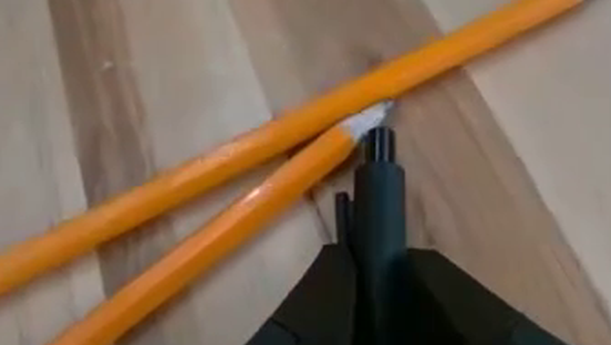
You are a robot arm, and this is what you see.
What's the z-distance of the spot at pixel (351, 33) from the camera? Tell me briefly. Looks like 11.9 centimetres.
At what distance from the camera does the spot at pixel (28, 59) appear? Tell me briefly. Maybe 12.4 centimetres.
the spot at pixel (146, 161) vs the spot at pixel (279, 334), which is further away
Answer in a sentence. The spot at pixel (146, 161), it's more distant.
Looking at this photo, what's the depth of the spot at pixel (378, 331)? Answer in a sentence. Its depth is about 9.2 centimetres.
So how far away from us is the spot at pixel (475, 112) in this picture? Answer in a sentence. It's 11.0 centimetres away.
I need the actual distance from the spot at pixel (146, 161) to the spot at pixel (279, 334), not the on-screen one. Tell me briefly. Estimated: 5.3 centimetres.
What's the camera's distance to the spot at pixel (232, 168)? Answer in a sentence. The spot at pixel (232, 168) sits about 10.4 centimetres away.
